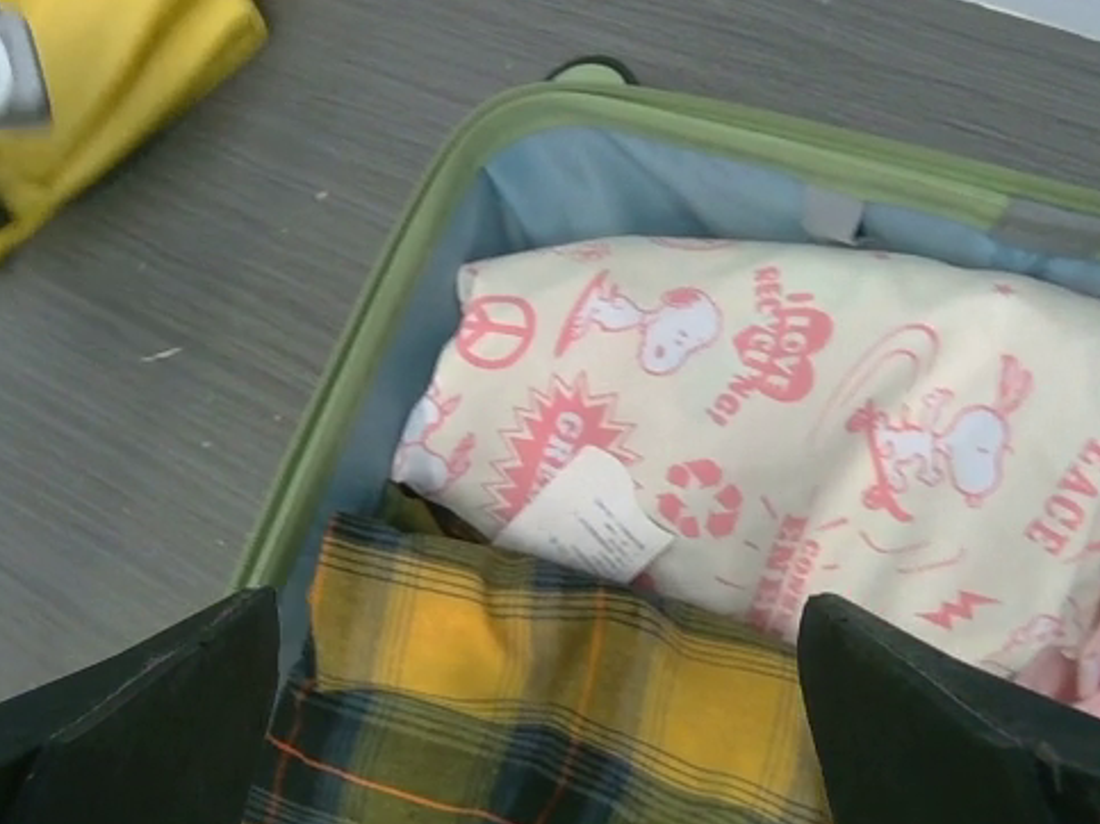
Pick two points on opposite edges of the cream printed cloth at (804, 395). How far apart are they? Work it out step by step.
Actual size ≈ 13.7 cm
Edge pixels: (761, 628), (832, 250)
Size in pixels = √((832 − 761)² + (628 − 250)²) = 385 px
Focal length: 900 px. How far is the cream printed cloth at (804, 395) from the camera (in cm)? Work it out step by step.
Distance = focal length × actual size / size in pixels = 900 × 13.7 / 385 = 32.0 cm
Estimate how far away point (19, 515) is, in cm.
49.0
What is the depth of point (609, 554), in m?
0.334
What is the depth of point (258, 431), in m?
0.465
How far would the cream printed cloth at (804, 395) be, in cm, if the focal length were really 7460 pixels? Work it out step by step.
Distance = focal length × actual size / size in pixels = 7460 × 13.7 / 385 = 265.5 cm
